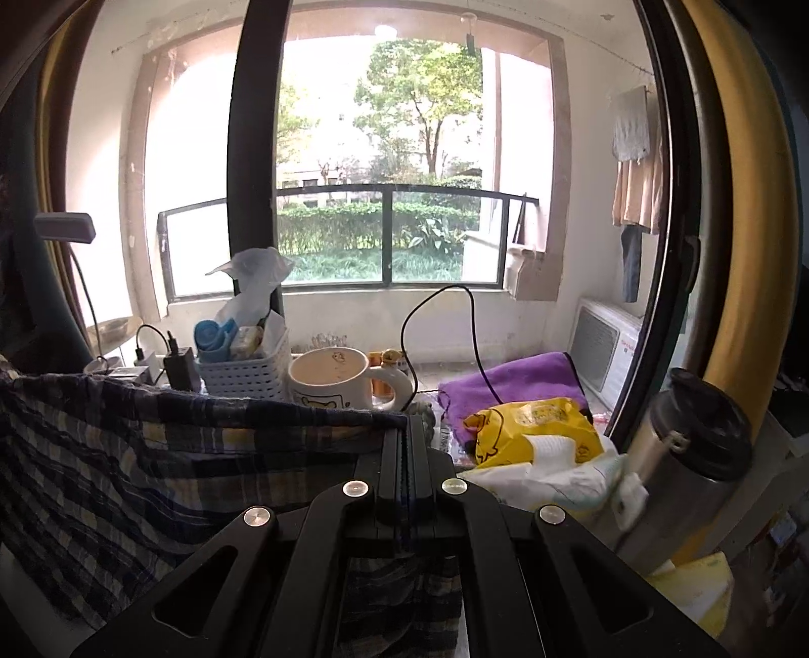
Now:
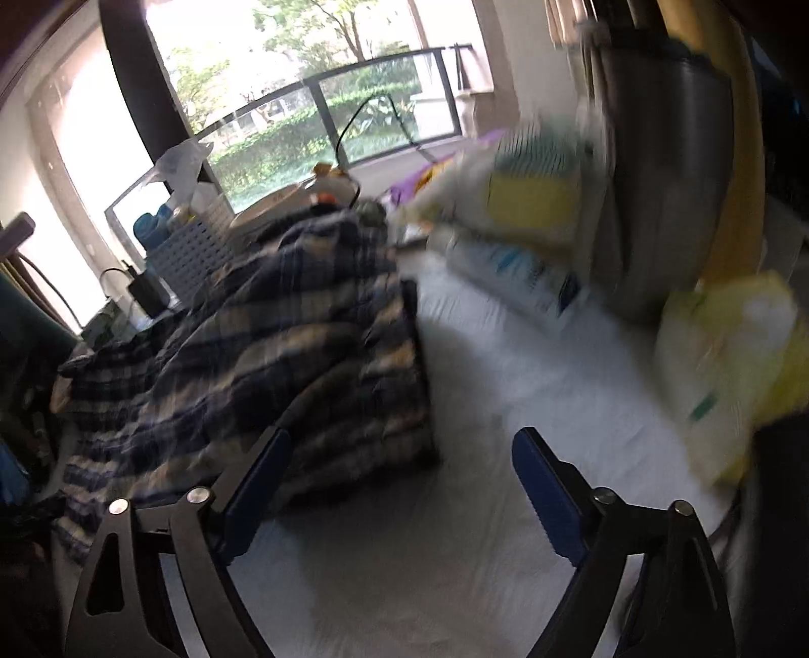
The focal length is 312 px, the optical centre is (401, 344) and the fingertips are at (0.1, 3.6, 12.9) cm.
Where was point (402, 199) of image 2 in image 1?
[450, 410]
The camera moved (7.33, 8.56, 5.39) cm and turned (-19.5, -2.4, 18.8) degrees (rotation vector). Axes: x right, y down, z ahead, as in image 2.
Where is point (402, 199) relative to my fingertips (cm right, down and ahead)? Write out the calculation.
Match in image 1: (450, 410)
Lens distortion: too large to triangulate
Estimated depth ≈ 30.7 cm
Right of the camera ≈ 0.0 cm
Down from the camera ≈ -15.5 cm
From the fingertips = (right, down, depth) - fingertips = (0.0, -15.5, 30.7) - (0.1, 3.6, 12.9) = (-0.1, -19.1, 17.8) cm
Between the fingers? no
